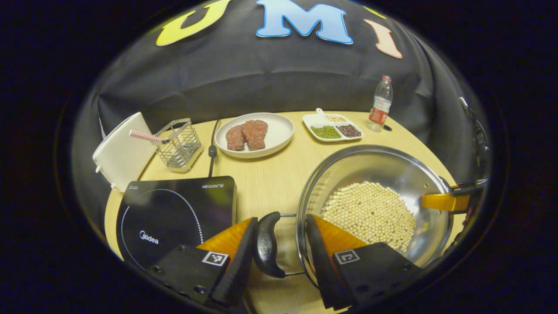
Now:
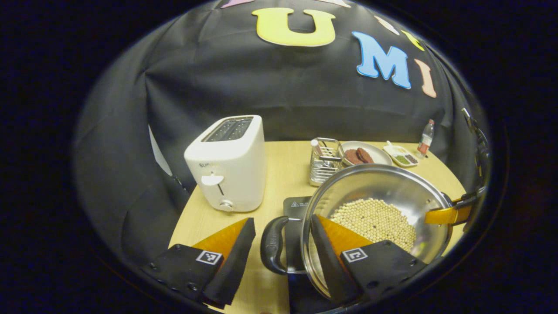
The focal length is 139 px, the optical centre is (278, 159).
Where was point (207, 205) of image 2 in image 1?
hidden
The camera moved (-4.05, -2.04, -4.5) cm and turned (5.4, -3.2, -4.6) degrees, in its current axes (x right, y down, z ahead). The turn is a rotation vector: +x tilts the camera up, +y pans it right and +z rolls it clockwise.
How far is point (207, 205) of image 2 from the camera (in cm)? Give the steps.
In image 1: hidden, so can't triangulate
Depth ≈ 28.3 cm
